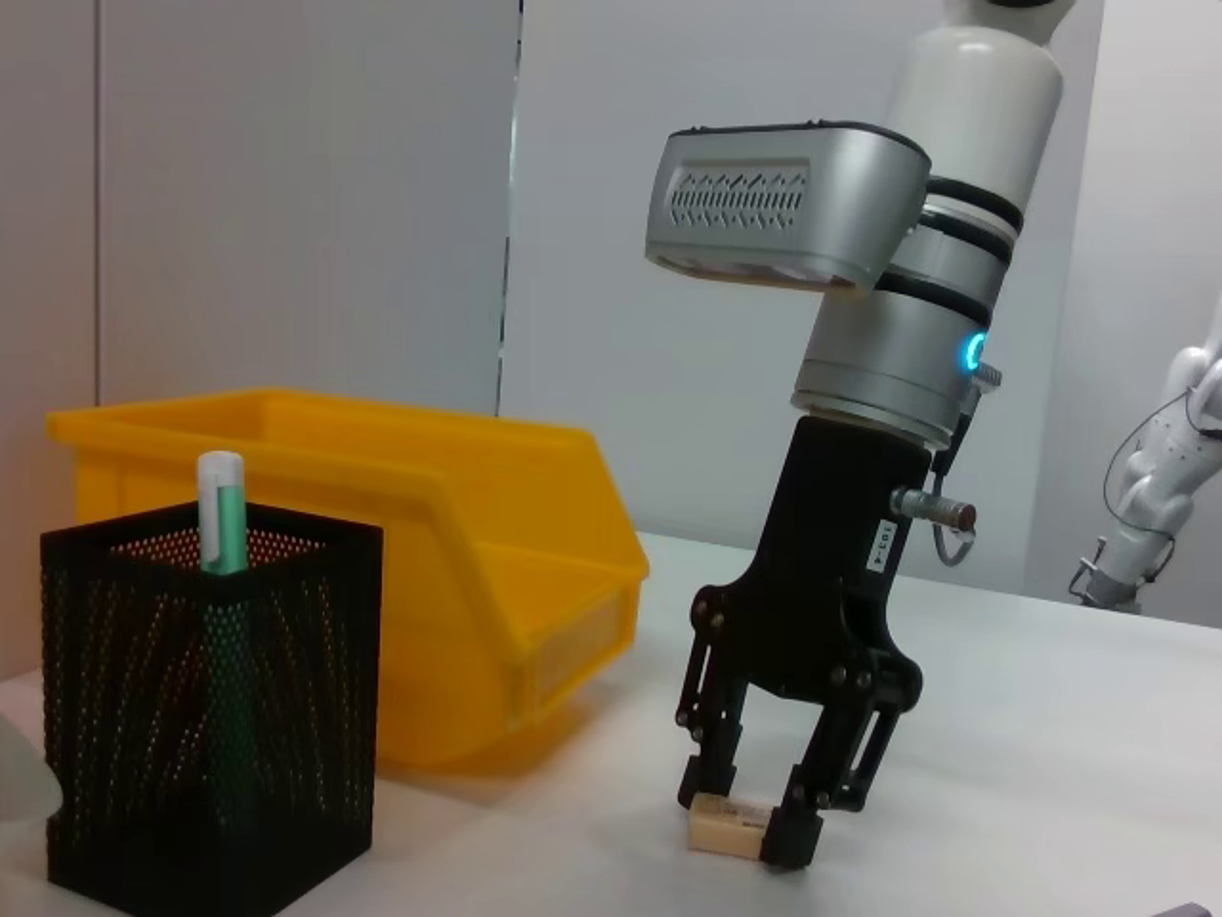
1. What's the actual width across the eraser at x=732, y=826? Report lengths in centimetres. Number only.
2.7
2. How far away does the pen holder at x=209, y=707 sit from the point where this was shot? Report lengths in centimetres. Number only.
32.2
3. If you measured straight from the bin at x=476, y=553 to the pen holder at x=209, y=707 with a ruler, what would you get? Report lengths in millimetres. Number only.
120
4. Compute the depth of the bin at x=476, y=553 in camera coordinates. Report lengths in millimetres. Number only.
418
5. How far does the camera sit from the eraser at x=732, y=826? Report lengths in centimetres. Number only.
40.3
